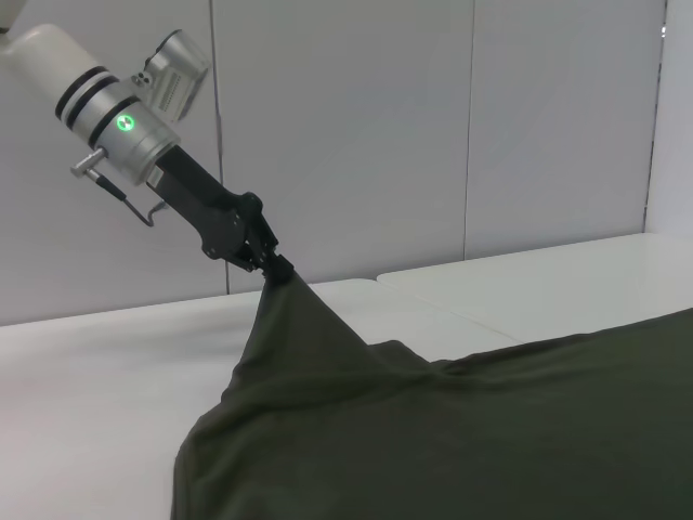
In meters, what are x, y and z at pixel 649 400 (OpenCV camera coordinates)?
(0.238, 0.112, 0.532)

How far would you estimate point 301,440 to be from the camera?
46.1 centimetres

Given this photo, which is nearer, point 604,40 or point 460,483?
point 460,483

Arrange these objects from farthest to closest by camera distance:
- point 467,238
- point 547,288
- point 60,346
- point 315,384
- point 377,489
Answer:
point 467,238 → point 547,288 → point 60,346 → point 315,384 → point 377,489

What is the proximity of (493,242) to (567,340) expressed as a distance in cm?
43.7

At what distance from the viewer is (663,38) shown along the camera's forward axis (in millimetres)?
1138

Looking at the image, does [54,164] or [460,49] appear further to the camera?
[460,49]

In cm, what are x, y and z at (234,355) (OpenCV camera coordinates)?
(-11.8, 9.5, 65.6)

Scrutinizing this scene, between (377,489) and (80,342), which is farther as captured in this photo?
(80,342)

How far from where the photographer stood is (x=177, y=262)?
2.742 feet

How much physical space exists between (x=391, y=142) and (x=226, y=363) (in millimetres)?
445

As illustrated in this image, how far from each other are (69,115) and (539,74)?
0.736 meters

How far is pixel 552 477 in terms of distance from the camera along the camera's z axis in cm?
42.3

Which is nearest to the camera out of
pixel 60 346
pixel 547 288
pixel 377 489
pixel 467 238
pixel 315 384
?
pixel 377 489

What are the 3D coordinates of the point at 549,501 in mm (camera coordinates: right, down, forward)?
(118, 144, 397)

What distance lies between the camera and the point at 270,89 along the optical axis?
0.843m

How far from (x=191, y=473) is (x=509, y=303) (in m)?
0.491

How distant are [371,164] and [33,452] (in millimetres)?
595

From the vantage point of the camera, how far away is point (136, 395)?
0.567 metres

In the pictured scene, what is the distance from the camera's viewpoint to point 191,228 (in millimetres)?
833

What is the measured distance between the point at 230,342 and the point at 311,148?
31.7 centimetres

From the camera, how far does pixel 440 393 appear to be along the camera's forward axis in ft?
1.724

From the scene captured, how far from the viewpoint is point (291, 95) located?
85.8 cm
